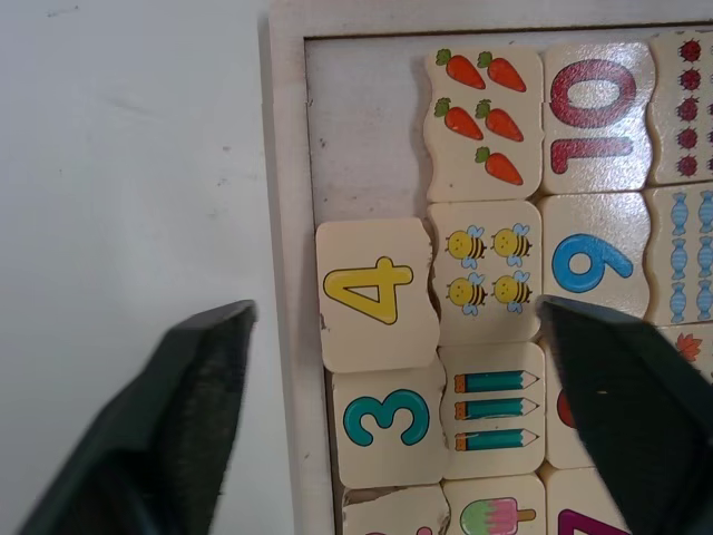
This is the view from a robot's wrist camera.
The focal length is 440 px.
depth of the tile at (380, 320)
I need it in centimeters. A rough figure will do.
Roughly 11 cm.
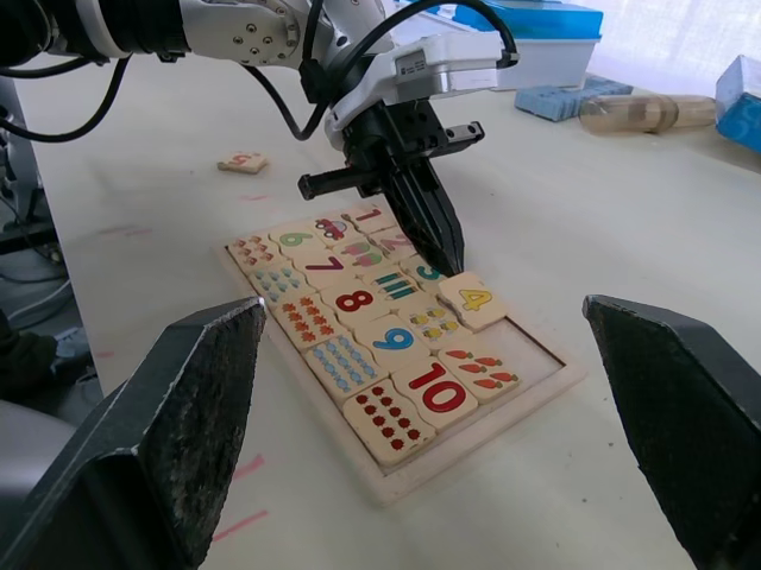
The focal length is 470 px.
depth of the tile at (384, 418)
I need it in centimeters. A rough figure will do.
Roughly 21 cm.
